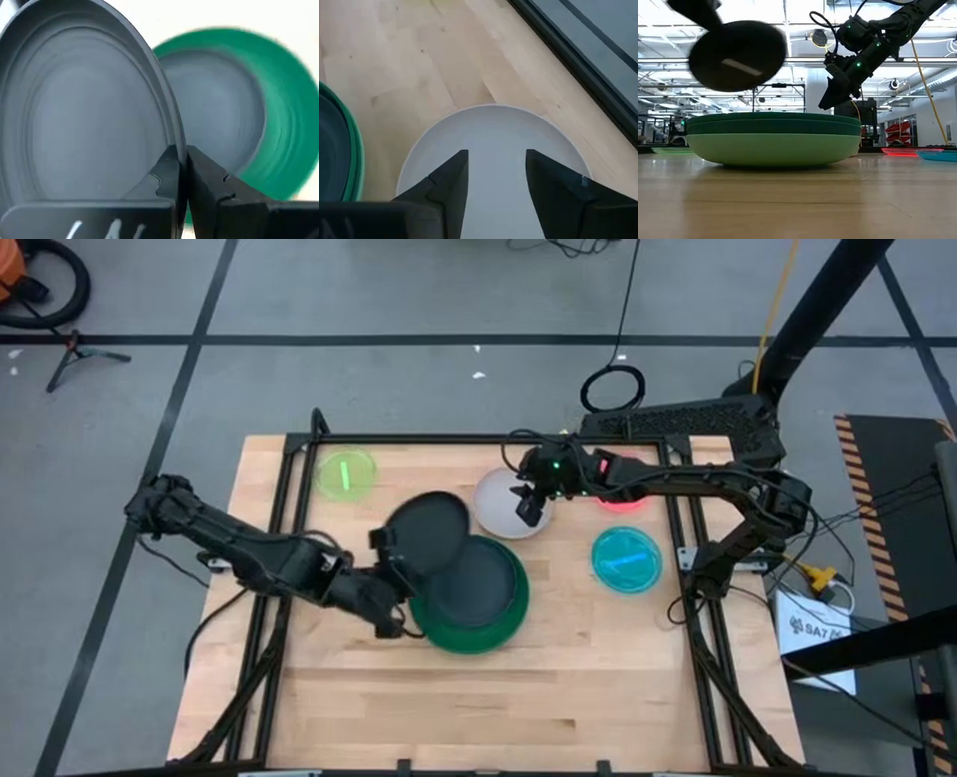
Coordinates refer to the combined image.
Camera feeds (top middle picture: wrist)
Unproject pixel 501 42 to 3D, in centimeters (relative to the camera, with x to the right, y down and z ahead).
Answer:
(3.5, -11.3, 31.8)

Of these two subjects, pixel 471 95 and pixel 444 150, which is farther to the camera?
pixel 471 95

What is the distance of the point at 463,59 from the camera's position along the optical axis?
0.991ft

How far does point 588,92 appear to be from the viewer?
0.272 m

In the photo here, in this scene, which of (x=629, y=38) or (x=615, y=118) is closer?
(x=615, y=118)

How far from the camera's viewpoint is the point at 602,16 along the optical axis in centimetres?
128.7

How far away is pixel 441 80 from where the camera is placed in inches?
11.15

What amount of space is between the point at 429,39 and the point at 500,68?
0.387 ft

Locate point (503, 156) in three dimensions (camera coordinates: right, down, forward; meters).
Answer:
(0.027, 0.040, 0.234)

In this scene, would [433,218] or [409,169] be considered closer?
[433,218]

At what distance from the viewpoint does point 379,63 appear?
29.7 centimetres

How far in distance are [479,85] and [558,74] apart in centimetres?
10.6

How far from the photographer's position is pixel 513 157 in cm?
23.3

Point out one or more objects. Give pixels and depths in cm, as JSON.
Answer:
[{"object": "white plate", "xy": [494, 146], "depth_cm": 23.9}]

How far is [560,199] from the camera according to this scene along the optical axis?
71mm

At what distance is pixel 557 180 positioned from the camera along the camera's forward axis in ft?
0.239

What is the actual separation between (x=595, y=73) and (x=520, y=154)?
5.61 inches
